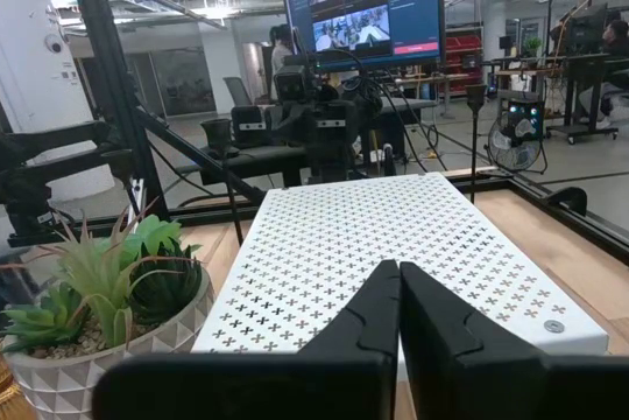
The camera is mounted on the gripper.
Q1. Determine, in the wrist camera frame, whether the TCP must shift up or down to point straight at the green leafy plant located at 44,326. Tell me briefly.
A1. That's a move down.

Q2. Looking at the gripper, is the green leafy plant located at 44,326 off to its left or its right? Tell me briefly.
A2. Left for the green leafy plant located at 44,326.

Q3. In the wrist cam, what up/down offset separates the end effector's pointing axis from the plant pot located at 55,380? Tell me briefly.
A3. Move 11.9cm down.

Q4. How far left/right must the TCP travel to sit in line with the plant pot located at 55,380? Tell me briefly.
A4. From here, 19.6cm to the left.

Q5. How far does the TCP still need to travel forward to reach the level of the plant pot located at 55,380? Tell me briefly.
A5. Estimated 7.9cm.

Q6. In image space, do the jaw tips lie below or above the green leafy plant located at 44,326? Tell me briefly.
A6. In the picture, the jaw tips are above the green leafy plant located at 44,326.

